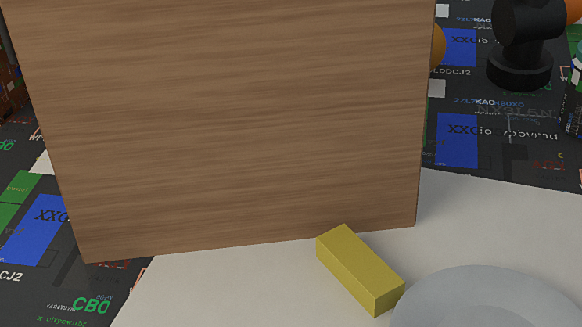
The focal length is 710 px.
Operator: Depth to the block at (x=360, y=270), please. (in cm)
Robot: About 70.0 centimeters
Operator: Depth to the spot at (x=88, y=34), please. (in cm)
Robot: About 59.3 centimeters
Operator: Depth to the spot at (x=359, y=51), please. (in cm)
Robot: About 63.5 centimeters
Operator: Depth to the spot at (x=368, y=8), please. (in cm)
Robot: About 61.0 centimeters
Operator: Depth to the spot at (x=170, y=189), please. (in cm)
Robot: About 71.0 centimeters
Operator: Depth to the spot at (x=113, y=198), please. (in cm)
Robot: About 70.8 centimeters
